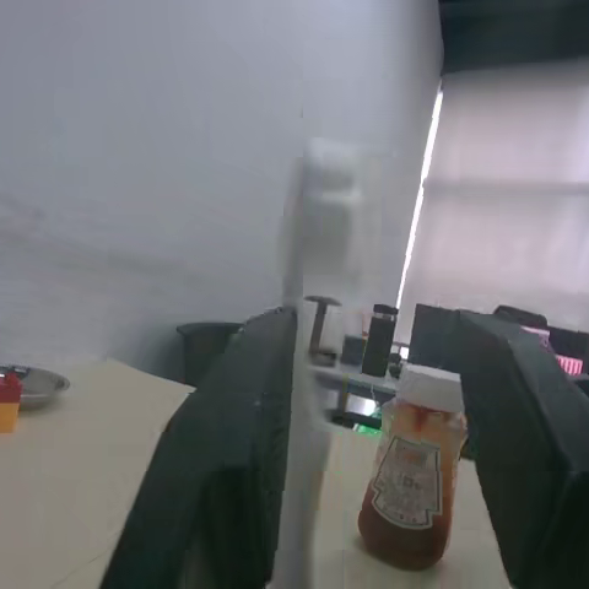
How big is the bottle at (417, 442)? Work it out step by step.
True size ≈ 15.7 cm
Edge pixels: (397, 566), (430, 369)
Apparent size = sqrt((430 - 397)^2 + (566 - 369)^2) = 200 px
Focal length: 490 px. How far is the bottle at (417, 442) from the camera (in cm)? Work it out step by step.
Depth = focal length * true size / apparent size = 490 * 15.7 / 200 = 38.5 cm
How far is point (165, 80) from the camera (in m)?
0.929
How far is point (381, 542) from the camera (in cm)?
38.7
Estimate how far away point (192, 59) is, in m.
0.989
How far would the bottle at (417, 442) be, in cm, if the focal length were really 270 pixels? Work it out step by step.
Depth = focal length * true size / apparent size = 270 * 15.7 / 200 = 21.2 cm
